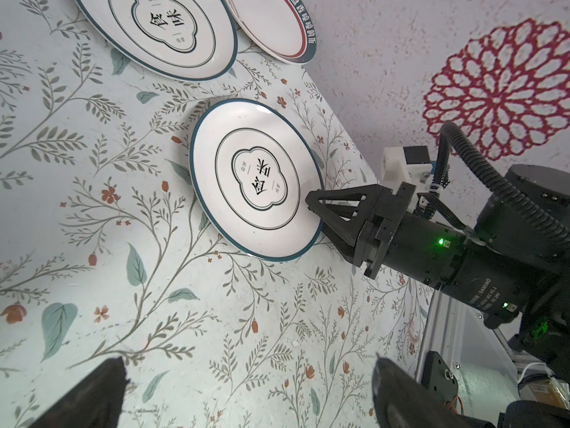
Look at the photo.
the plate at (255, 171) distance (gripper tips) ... 23 centimetres
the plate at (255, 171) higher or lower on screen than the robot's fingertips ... higher
